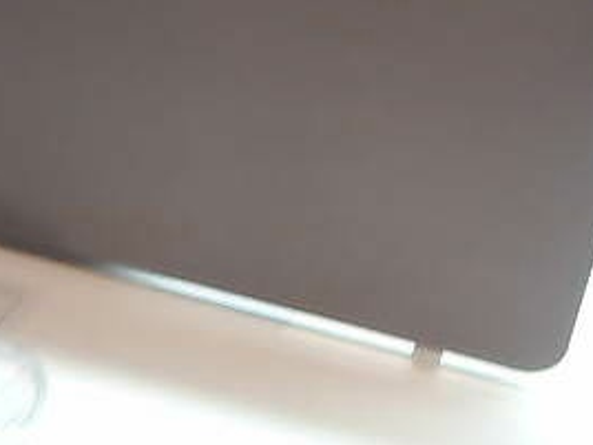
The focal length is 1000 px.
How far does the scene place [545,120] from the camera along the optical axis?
0.651 m

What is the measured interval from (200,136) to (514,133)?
230 millimetres

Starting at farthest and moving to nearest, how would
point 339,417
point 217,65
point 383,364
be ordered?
point 383,364, point 339,417, point 217,65

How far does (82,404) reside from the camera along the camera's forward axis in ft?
2.459

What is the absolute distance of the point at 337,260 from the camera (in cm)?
77.3

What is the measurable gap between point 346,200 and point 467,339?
0.149 m

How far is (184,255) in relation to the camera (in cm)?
81.6

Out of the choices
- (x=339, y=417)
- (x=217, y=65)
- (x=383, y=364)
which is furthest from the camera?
(x=383, y=364)

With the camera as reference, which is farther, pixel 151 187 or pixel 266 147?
pixel 151 187

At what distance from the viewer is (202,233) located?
79.6cm

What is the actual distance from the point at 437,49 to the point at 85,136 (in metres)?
0.286

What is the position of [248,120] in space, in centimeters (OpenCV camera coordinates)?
(-3.4, -7.3, 72.2)

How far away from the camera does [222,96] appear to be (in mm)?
718

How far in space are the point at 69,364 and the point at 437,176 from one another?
306 millimetres

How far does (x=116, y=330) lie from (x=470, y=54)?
1.178 feet

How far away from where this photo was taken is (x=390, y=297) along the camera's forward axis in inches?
30.60

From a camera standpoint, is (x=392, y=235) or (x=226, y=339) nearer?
(x=392, y=235)

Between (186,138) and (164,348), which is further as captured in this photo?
(164,348)

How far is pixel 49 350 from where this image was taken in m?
0.788

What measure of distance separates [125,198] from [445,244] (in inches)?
9.94

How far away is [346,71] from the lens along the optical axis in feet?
2.215

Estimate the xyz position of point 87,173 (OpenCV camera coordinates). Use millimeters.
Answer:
(-161, -39, 797)

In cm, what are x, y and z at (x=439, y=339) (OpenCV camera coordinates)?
(11.1, 9.1, 78.8)
